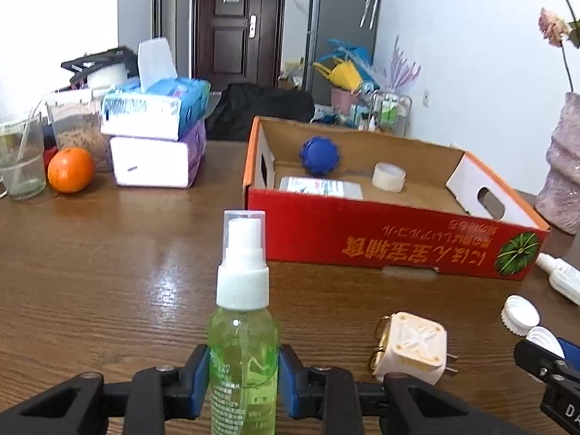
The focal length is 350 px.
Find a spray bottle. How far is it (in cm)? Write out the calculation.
Pixel: (242, 332)
Endpoints: (207, 330), (276, 328)
Size in pixels = sqrt((276 - 207)**2 + (330 - 328)**2) = 69 px
True size ~ 2.7 cm
Distance = focal length * true size / size in pixels = 350 * 2.7 / 69 = 13.7 cm
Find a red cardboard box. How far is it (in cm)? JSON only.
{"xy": [438, 225], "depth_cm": 26.9}
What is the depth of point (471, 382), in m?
0.209
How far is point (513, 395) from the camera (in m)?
0.196
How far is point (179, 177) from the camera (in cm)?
40.7
